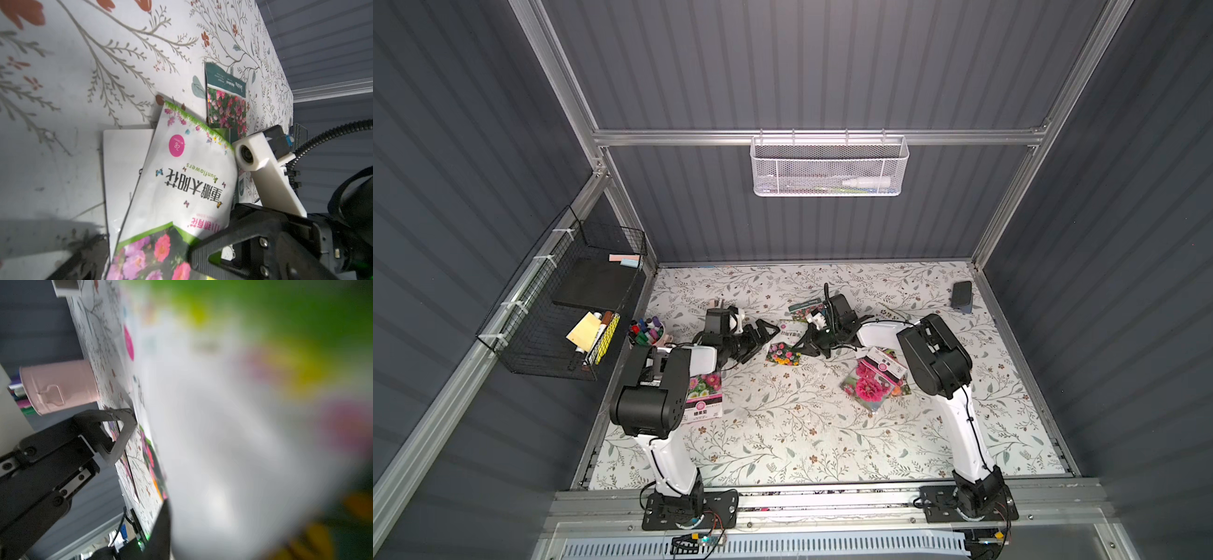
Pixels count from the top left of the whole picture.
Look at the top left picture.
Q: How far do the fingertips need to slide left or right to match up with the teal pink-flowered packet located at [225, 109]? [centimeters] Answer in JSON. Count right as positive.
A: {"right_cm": 4.8}
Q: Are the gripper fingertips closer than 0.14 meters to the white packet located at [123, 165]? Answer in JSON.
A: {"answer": true}
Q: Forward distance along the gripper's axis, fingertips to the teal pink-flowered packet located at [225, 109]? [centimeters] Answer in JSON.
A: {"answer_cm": 15.3}
